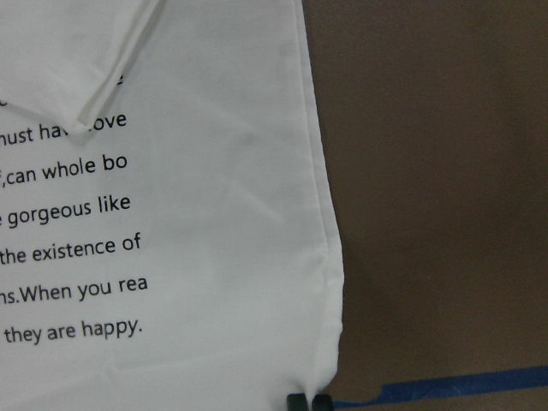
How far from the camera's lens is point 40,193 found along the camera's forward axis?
0.22 metres

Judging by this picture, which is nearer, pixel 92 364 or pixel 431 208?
pixel 431 208

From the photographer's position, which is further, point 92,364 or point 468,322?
point 92,364

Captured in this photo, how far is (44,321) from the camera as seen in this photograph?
0.730 ft

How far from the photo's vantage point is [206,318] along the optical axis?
211mm

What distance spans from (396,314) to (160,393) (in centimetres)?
13.3

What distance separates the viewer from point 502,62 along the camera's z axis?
0.635 ft

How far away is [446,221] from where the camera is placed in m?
0.20

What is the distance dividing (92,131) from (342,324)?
6.61 inches

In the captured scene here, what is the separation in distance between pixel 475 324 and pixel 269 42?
0.18 meters

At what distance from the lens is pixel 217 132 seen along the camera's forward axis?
209 millimetres

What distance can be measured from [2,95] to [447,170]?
0.24 meters

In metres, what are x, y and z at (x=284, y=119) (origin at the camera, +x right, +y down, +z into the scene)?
(0.005, -0.044, 0.205)

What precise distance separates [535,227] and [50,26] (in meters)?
0.28

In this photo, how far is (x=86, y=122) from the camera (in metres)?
0.21

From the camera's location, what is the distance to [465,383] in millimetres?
197

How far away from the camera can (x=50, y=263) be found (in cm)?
22.2

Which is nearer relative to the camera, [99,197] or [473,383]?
[473,383]

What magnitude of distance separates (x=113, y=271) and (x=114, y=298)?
0.01 m

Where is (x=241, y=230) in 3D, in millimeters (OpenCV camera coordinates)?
(-18, 14, 208)

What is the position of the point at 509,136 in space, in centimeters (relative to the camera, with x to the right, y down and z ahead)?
(11.5, -3.3, 19.4)
